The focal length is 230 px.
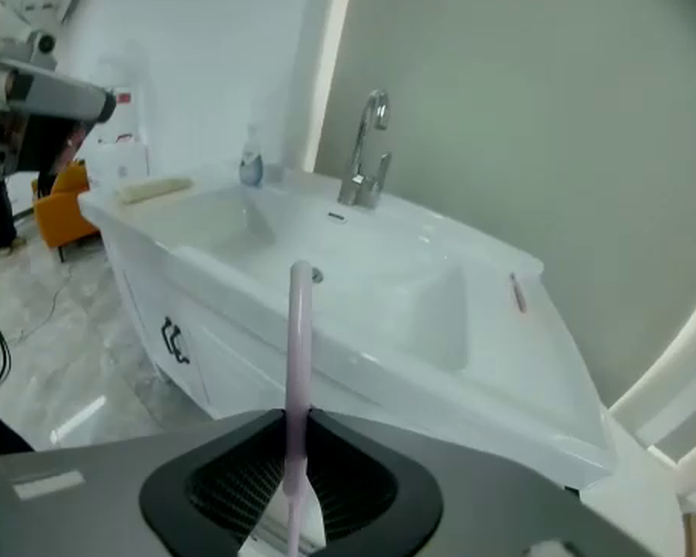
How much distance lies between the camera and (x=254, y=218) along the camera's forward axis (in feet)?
1.904

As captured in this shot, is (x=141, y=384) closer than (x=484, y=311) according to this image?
No

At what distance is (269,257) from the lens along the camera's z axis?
52.5 cm

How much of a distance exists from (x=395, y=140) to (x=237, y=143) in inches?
20.03

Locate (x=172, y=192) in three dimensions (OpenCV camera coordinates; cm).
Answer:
(-43.1, -23.2, 46.6)

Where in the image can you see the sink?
[211, 351]

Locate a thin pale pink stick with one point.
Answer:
(300,360)

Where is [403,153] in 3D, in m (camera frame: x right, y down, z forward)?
(0.171, -0.367, 0.660)

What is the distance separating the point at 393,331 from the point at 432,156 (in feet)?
1.710

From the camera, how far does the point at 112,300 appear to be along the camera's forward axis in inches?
38.73

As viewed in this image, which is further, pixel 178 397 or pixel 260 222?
pixel 178 397

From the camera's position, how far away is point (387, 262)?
0.545m

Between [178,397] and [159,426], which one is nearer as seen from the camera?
[159,426]

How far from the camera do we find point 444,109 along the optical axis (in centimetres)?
56.2

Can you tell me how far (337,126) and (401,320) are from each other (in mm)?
635

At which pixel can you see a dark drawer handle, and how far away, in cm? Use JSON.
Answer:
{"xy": [170, 337], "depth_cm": 41.1}

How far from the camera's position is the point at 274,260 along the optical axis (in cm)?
52.0

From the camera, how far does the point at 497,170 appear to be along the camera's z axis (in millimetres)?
580

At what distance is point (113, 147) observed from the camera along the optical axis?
0.790 meters

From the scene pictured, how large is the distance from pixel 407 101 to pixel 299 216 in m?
0.457
